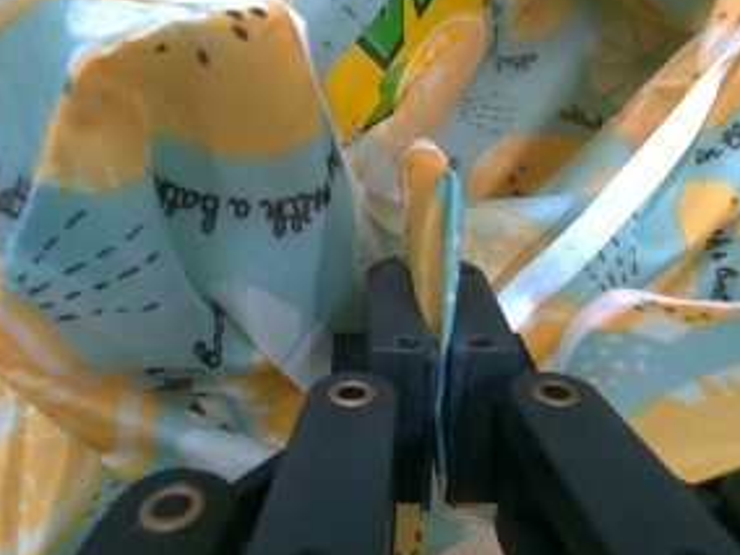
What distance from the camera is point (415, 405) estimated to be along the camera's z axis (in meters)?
0.080

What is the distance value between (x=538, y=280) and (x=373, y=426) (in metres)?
0.056

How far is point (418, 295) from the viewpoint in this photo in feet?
0.303

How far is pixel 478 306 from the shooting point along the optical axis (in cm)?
8.8

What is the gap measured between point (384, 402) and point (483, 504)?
0.090 feet

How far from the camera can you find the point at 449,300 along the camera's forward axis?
8.8 cm

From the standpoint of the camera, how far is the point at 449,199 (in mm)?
95

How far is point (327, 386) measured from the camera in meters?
0.074

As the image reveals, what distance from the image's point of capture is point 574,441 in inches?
2.51

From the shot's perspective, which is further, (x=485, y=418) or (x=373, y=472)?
(x=485, y=418)

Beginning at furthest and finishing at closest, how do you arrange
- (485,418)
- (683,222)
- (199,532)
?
(683,222) > (485,418) > (199,532)

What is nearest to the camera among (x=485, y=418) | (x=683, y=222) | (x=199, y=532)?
(x=199, y=532)

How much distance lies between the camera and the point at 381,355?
79mm

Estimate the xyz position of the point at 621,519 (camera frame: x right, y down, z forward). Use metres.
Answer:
(0.023, 0.022, 0.053)

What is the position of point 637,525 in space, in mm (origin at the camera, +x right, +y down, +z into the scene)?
(24, 23, 52)

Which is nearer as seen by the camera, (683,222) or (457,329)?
(457,329)

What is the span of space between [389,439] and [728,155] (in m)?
0.105

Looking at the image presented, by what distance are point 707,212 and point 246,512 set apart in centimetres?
11.4

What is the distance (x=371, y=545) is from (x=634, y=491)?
0.087 ft

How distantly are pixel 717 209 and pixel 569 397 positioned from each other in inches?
3.10

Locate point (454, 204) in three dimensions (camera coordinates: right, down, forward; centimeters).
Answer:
(1.4, -1.2, 9.4)

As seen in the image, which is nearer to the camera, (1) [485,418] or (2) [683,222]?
(1) [485,418]

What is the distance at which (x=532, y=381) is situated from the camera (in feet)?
0.245
